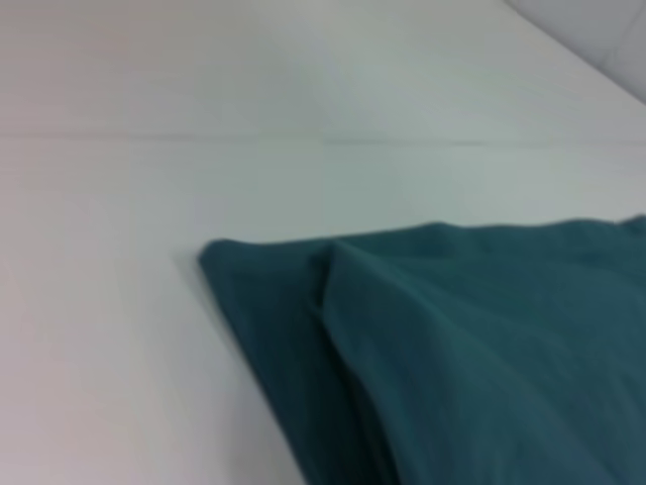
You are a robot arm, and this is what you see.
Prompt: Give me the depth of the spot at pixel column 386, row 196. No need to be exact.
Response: Approximately 17 inches.

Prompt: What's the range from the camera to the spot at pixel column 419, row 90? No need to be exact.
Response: Approximately 25 inches.

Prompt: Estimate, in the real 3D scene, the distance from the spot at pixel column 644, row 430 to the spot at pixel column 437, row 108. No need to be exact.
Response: Approximately 14 inches.

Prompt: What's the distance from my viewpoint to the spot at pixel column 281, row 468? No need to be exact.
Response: Approximately 10 inches.

